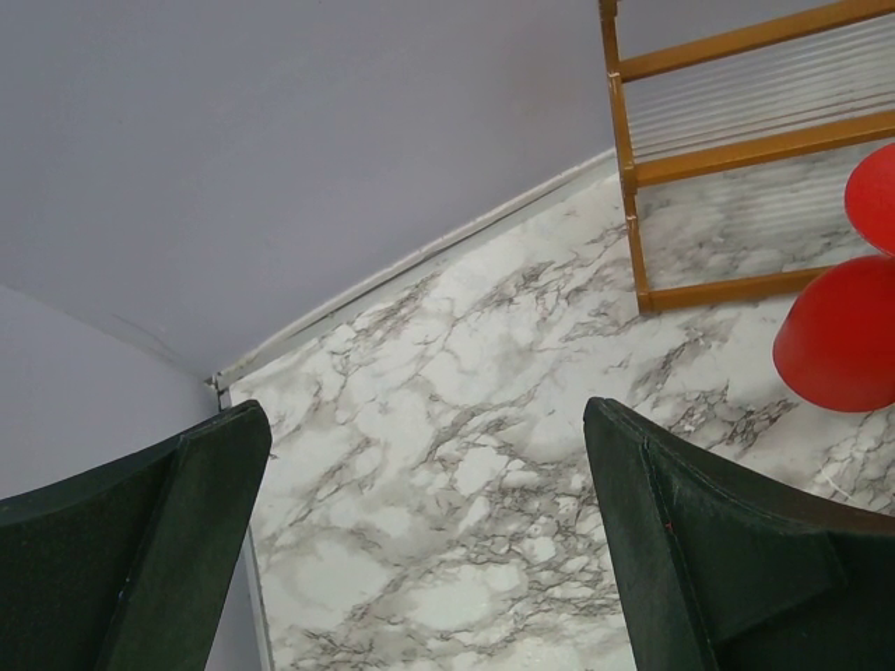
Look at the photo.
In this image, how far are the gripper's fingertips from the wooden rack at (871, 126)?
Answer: 0.426 m
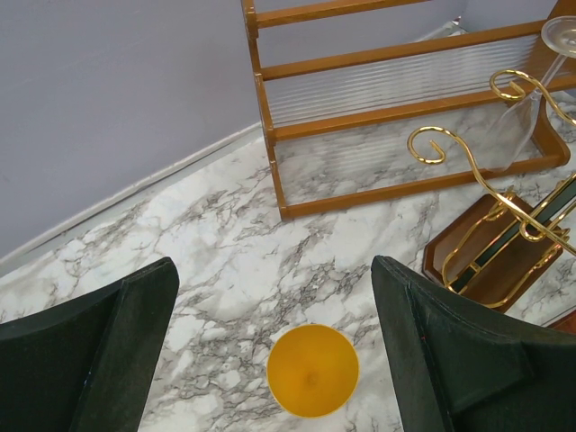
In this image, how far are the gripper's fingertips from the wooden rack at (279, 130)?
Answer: 0.350 m
